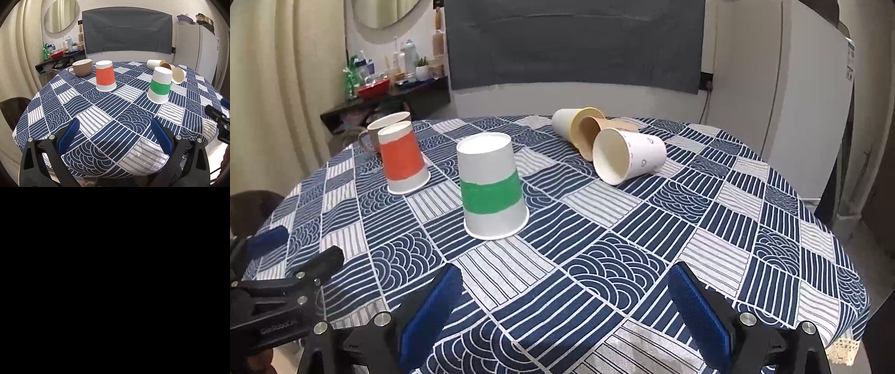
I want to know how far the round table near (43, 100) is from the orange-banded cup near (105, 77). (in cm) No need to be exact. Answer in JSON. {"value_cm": 26}
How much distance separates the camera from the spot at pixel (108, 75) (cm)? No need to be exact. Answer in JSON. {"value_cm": 27}
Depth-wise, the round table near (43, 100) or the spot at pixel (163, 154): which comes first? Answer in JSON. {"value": "spot at pixel (163, 154)"}
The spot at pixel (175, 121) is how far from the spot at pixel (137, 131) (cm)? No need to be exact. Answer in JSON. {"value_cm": 10}
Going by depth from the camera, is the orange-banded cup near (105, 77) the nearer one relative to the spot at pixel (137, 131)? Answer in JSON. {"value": false}
